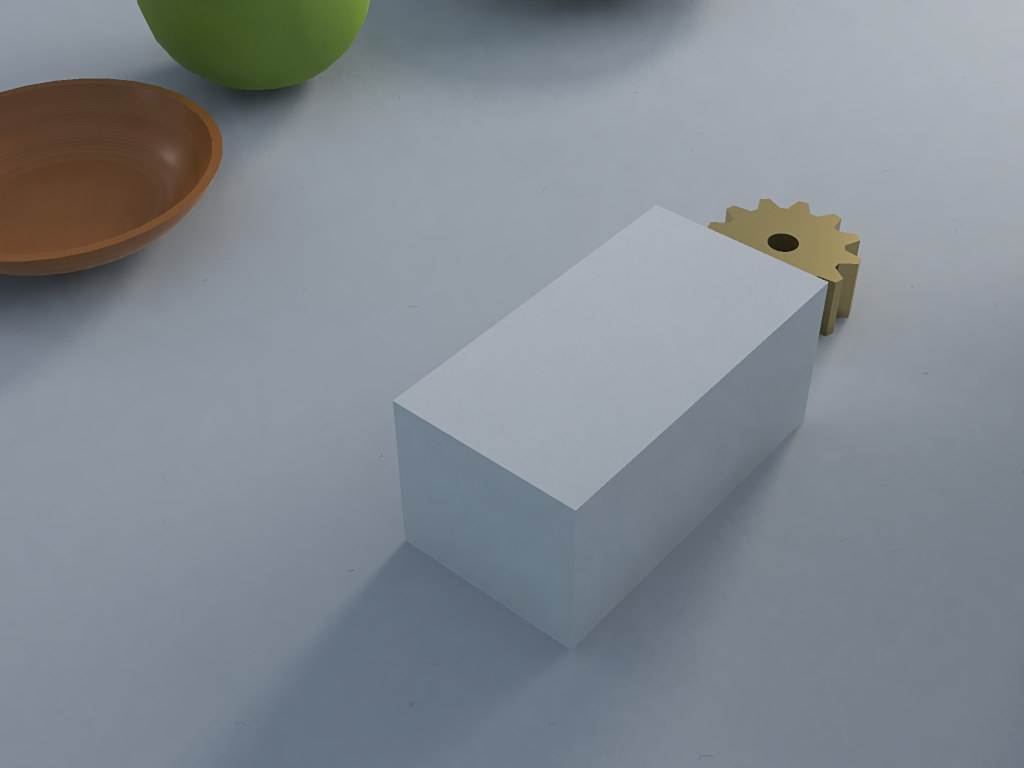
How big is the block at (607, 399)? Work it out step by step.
Physical size ≈ 10.3 cm
Opposite edges: (442, 564), (758, 251)
Size in the image = √((758 − 442)² + (564 − 251)²) = 445 px
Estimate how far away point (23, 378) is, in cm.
36.0
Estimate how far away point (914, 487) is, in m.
0.328
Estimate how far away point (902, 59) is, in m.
0.479
